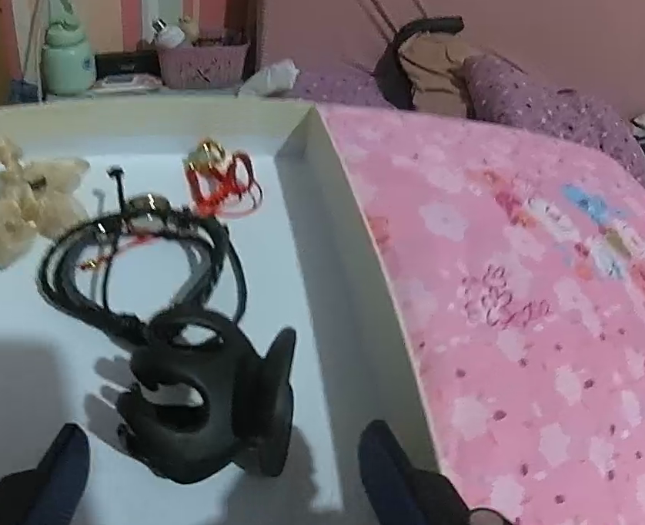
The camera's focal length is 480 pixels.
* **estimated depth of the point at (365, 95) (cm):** 91
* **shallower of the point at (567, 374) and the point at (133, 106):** point at (567, 374)
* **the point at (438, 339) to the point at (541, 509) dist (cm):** 8
